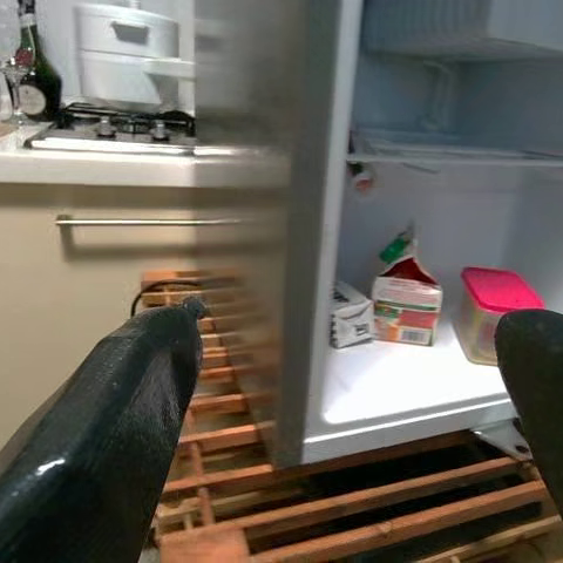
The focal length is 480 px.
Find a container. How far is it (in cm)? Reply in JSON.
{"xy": [495, 292], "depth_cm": 46.0}
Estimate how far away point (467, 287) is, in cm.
47.6
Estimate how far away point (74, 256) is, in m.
0.652
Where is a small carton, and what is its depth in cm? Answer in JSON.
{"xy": [352, 325], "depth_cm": 46.6}
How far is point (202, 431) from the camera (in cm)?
42.2
